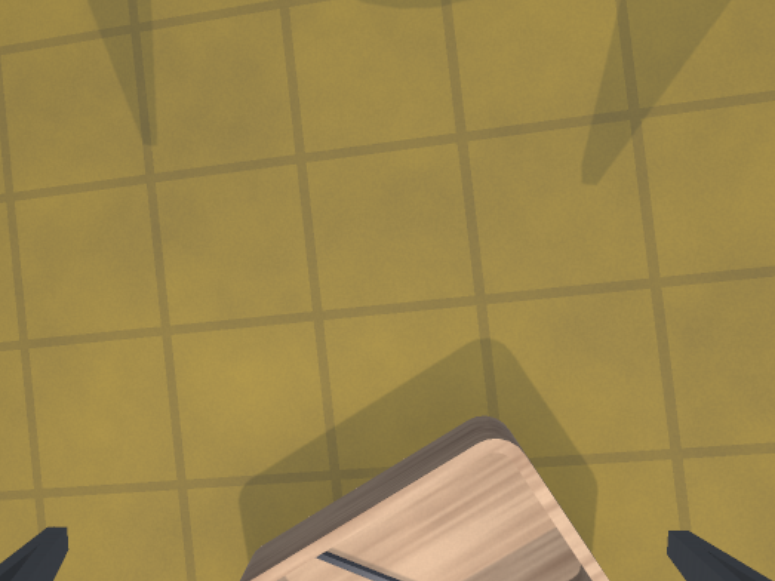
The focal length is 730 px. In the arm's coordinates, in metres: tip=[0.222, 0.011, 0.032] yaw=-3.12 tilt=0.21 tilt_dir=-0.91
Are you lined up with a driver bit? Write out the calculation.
Driver bit: at (381, 578)
Spot straight below the gripper: (379, 427)
Gap right in the image ≈ 0.000 m
Gap up in the image ≈ -0.042 m
Image right, in the arm's axes = (cos(yaw), sin(yaw)) = (cos(-3.12), sin(-3.12)) = (-1.000, -0.022)
Image up, in the arm's axes = (-sin(yaw), cos(yaw)) = (0.022, -1.000)
Move = gap right * image right + gap up * image up = 0.000 * (-1.000, -0.022) + (-0.042) * (0.022, -1.000) = (-0.001, 0.042) m
Goal = tip + move = (0.222, 0.011) + (-0.001, 0.042) = (0.221, 0.053) m
Distance to move = sqrt((-0.001)^2 + 0.042^2) = 0.042 m
Lined up (within 0.02 m)? 0.042 >= 0.02, so no
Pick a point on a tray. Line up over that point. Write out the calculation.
Tray: at (437, 537)
Spot straight below the gripper: (379, 427)
Gap right in the image ≈ 0.016 m
Gap up in the image ≈ -0.030 m
Image right, in the arm's axes = (cos(yaw), sin(yaw)) = (cos(-3.12), sin(-3.12)) = (-1.000, -0.022)
Image up, in the arm's axes = (-sin(yaw), cos(yaw)) = (0.022, -1.000)
Move = gap right * image right + gap up * image up = 0.016 * (-1.000, -0.022) + (-0.030) * (0.022, -1.000) = (-0.017, 0.030) m
Goal = tip + move = (0.222, 0.011) + (-0.017, 0.030) = (0.205, 0.041) m
Distance to move = sqrt((-0.017)^2 + 0.030^2) = 0.034 m
Lined up already (within 0.02 m)? 0.034 >= 0.02, so no
